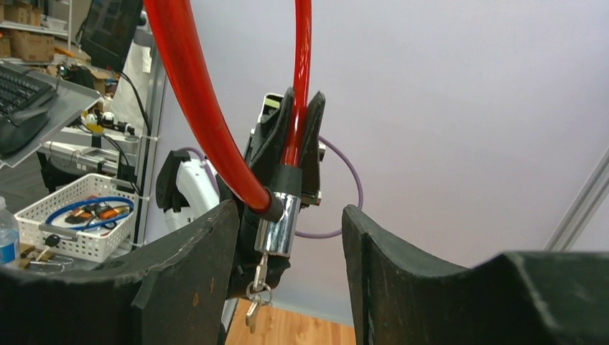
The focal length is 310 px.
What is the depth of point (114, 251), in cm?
79.0
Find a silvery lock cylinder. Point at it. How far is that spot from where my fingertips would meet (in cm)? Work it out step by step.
Where the fingertips would meet: at (289, 208), depth ~ 14.9 cm
Silvery lock cylinder: at (276, 231), depth ~ 19.6 cm
Forward = object depth - fingertip depth = 19.6 - 14.9 = 4.7 cm
Right of the fingertips ~ -1.0 cm
Down from the fingertips ~ 2.1 cm
Distance = sqrt(forward**2 + right**2 + down**2) = sqrt(4.7**2 + (-1.0)**2 + 2.1**2) = 5.2 cm
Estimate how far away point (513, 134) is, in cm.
68.4
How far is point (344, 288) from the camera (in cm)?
83.6
